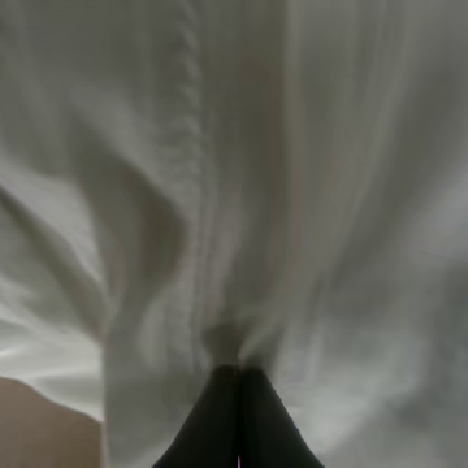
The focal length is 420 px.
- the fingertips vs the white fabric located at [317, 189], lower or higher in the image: lower
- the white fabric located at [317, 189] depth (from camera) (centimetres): 9.2
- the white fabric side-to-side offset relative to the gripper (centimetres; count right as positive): +1.7
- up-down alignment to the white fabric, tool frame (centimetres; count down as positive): -4.1
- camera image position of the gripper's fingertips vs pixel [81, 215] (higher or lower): lower
